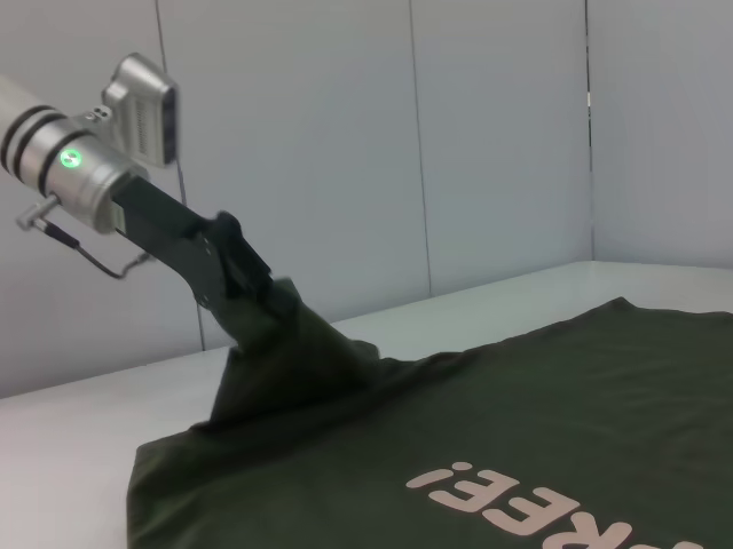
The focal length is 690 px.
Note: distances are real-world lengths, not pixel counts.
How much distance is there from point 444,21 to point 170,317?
2.025 feet

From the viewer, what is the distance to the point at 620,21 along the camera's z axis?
3.918 feet

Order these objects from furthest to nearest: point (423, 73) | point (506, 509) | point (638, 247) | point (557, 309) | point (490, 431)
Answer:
point (638, 247)
point (423, 73)
point (557, 309)
point (490, 431)
point (506, 509)

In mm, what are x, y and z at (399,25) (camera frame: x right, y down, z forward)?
(39, -374, 1037)

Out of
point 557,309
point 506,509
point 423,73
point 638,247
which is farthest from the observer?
point 638,247

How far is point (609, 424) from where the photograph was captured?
1.690 feet

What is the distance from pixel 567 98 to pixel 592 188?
0.559 feet

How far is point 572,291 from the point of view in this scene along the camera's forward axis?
1.034 metres

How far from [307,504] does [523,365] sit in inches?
12.36

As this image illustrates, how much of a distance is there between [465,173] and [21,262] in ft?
2.173

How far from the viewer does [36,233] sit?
0.782 meters

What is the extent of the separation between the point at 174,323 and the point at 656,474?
61.5 cm

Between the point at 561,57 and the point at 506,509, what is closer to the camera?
the point at 506,509

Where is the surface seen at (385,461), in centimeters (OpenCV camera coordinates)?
(0.9, 12.8, 48.3)

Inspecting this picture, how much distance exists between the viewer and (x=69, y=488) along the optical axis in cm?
49.8

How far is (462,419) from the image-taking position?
55.1 cm

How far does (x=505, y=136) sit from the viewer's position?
1172mm

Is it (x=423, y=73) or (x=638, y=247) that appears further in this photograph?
(x=638, y=247)

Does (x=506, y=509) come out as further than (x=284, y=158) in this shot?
No

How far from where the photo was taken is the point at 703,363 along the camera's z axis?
25.23 inches

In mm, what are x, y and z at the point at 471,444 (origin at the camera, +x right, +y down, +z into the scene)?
(71, 121, 501)

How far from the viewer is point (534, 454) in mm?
477

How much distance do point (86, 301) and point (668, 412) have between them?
0.631m
